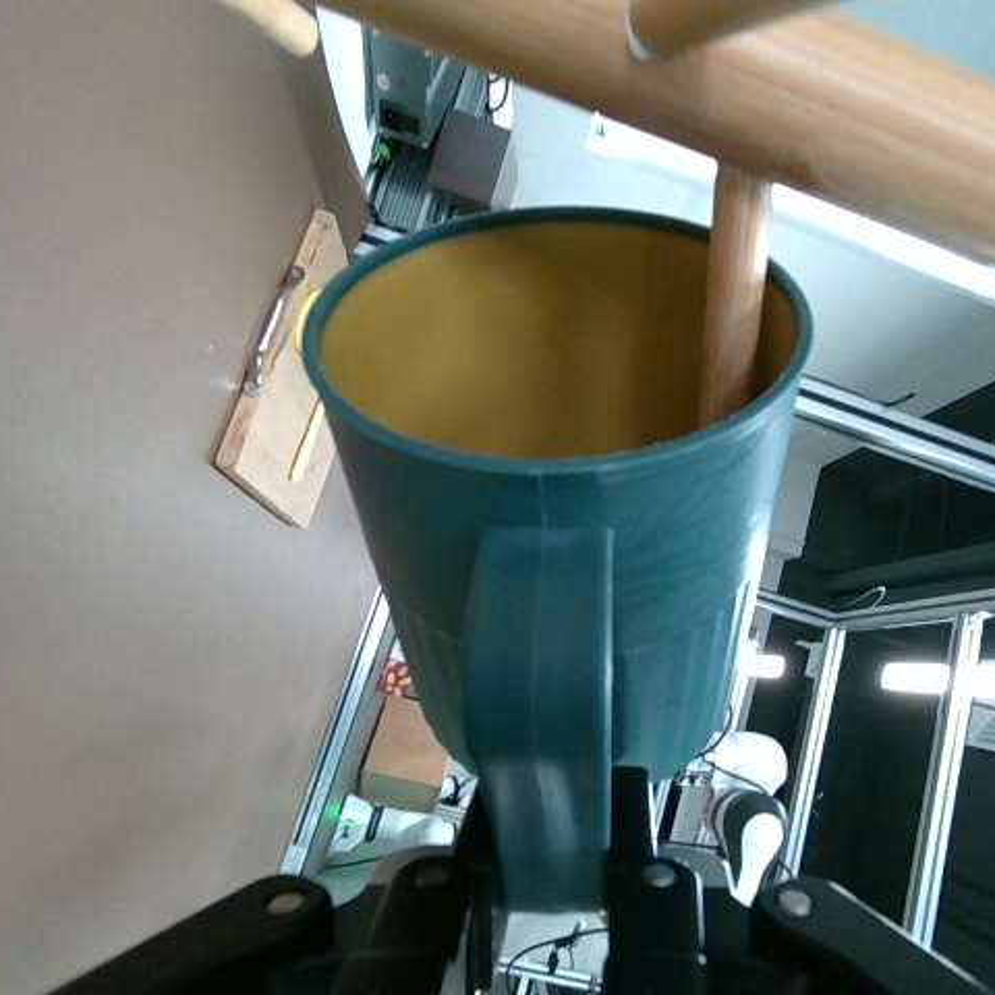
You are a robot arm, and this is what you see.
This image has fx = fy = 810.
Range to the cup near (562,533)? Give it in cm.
Estimated at 10.1 cm.
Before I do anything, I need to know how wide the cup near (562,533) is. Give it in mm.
I'd say 63 mm.
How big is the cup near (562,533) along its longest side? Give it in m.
Around 0.106 m, longest side.
